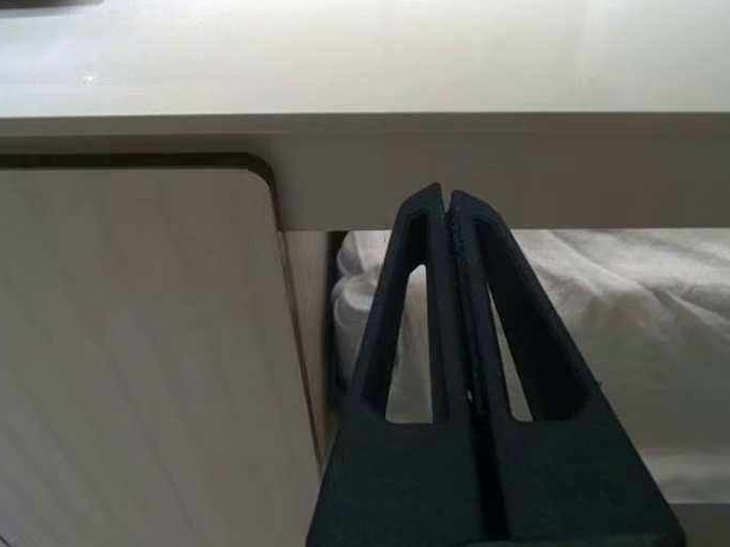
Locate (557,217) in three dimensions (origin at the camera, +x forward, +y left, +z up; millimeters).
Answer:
(473, -131, 39)

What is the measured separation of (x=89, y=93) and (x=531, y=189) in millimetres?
285

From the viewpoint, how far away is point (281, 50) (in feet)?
1.52

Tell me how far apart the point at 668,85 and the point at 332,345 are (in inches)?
18.32

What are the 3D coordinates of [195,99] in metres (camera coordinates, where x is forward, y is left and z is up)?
(0.426, 0.102, 0.106)

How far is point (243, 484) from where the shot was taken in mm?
764

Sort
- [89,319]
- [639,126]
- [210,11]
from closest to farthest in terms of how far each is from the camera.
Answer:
[639,126] < [210,11] < [89,319]

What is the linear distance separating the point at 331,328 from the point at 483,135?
1.344 feet

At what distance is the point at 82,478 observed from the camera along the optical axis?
0.76 metres

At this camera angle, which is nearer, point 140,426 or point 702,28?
point 702,28

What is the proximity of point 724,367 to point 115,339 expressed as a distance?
0.61m

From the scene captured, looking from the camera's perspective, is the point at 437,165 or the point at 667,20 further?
the point at 667,20

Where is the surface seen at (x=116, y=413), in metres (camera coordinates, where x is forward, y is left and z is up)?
(0.656, 0.227, -0.128)

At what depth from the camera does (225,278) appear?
0.51 meters

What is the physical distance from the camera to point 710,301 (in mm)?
730

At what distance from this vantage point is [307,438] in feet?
2.25

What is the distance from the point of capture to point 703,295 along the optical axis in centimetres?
73.2

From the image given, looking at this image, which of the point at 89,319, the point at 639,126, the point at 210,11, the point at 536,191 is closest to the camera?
the point at 639,126

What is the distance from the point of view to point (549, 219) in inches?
18.68

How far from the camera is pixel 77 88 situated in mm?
439

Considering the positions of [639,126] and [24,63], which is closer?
[639,126]

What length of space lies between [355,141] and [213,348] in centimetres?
23.6
